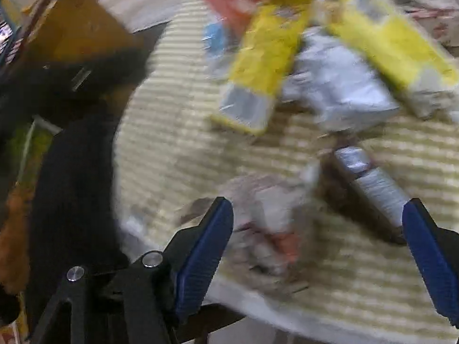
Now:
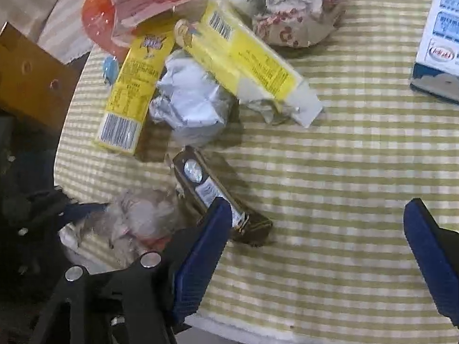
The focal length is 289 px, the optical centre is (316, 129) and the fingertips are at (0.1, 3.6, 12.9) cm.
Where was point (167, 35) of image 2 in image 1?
[301, 9]
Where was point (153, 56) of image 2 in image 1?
[288, 27]
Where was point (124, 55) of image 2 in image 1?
[244, 22]
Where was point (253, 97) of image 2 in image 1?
[429, 87]
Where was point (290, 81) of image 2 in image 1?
[452, 77]
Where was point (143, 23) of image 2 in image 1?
out of view
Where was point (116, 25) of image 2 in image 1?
out of view
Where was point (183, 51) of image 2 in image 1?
[324, 29]
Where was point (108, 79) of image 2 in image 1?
[210, 49]
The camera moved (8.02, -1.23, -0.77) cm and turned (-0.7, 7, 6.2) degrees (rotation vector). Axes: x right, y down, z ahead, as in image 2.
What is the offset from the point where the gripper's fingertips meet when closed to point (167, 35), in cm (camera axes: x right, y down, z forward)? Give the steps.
Same point in image 1: (301, 9)
Lens distortion: too large to triangulate
Estimated depth ≈ 20.4 cm
Right of the camera ≈ -12.2 cm
Down from the camera ≈ -7.7 cm
From the fingertips = (right, down, depth) - fingertips = (-12.2, -7.7, 20.4) - (0.1, 3.6, 12.9) = (-12.3, -11.3, 7.5) cm
Would the fingertips close on that exact spot? no
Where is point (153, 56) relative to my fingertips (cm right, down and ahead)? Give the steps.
Same point in image 1: (288, 27)
Lens distortion: too large to triangulate
Estimated depth ≈ 19.7 cm
Right of the camera ≈ -12.9 cm
Down from the camera ≈ -5.8 cm
From the fingertips = (right, down, depth) - fingertips = (-12.9, -5.8, 19.7) - (0.1, 3.6, 12.9) = (-13.0, -9.4, 6.8) cm
Would the fingertips close on that exact spot? no
